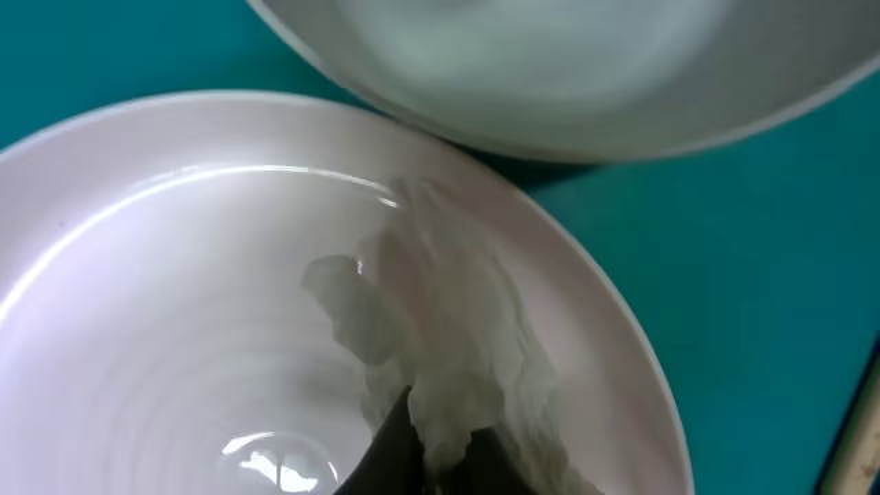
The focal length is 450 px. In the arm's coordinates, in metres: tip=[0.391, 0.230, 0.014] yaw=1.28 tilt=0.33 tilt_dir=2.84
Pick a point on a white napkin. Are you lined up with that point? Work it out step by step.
White napkin: pixel (420, 301)
Going straight down, the gripper lands at: (435, 381)
Gap right in the image ≈ -0.004 m
Gap up in the image ≈ 0.021 m
Image right, in the arm's axes = (cos(yaw), sin(yaw)) = (cos(1.28), sin(1.28)) = (0.287, 0.958)
Image up, in the arm's axes = (-sin(yaw), cos(yaw)) = (-0.958, 0.287)
Move = gap right × image right + gap up × image up = -0.004 × (0.287, 0.958) + 0.021 × (-0.958, 0.287) = (-0.021, 0.002) m
Target = tip + move = (0.391, 0.230) + (-0.021, 0.002) = (0.370, 0.232) m
Distance to move = √((-0.021)² + 0.002²) = 0.021 m
Lined up (within 0.02 m)? 0.021 ≥ 0.02, so no
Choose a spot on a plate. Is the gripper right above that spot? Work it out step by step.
Plate: pixel (179, 376)
Going straight down, the gripper lands at: (435, 381)
Gap right in the image ≈ -0.063 m
Gap up in the image ≈ 0.001 m
Image right, in the arm's axes = (cos(yaw), sin(yaw)) = (cos(1.28), sin(1.28)) = (0.287, 0.958)
Image up, in the arm's axes = (-sin(yaw), cos(yaw)) = (-0.958, 0.287)
Move = gap right × image right + gap up × image up = -0.063 × (0.287, 0.958) + 0.001 × (-0.958, 0.287) = (-0.019, -0.060) m
Target = tip + move = (0.391, 0.230) + (-0.019, -0.060) = (0.372, 0.170) m
Distance to move = √((-0.019)² + (-0.060)²) = 0.063 m
Lined up (within 0.02 m)? 0.063 ≥ 0.02, so no
